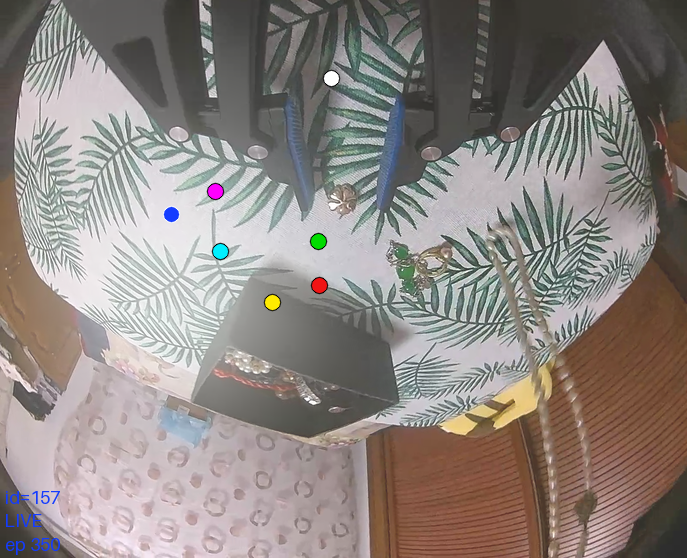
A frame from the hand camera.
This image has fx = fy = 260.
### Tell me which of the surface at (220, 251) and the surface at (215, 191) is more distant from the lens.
the surface at (220, 251)

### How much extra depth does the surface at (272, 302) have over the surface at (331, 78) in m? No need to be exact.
0.06 metres

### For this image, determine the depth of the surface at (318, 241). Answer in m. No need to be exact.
0.15 metres

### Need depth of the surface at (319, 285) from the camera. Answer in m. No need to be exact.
0.18 metres

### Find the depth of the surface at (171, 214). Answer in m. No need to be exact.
0.14 metres

